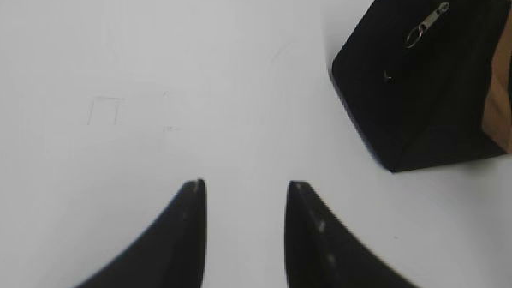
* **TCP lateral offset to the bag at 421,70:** right: 15.2 centimetres
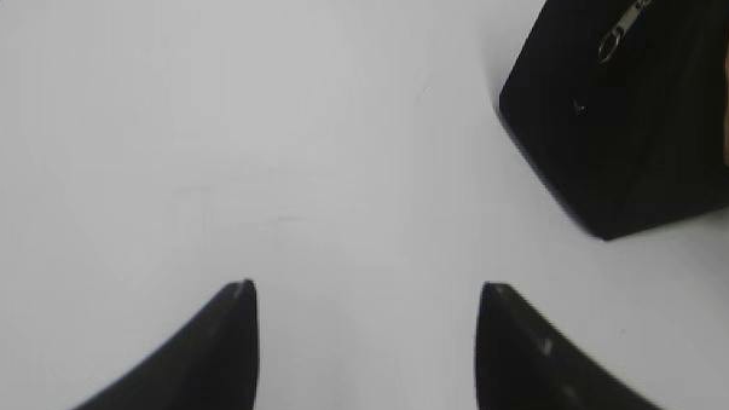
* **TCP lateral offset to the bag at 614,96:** right: 15.1 centimetres
